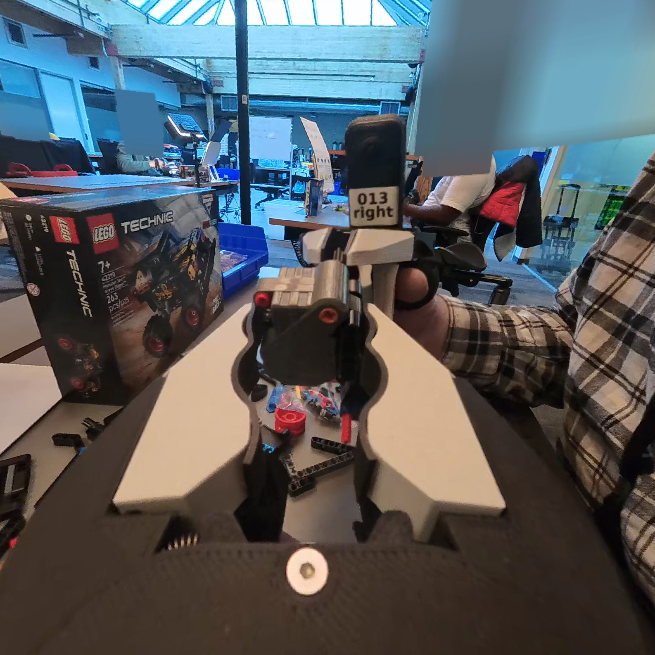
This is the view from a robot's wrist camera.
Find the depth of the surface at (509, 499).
The depth is 6.3 cm.
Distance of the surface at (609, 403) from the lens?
It's 25.7 cm away.
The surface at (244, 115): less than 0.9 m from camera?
Nope.
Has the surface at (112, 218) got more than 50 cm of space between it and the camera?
Nope.
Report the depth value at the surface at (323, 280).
Roughly 12.0 cm.
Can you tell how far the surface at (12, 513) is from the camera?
Close to 21.5 cm.
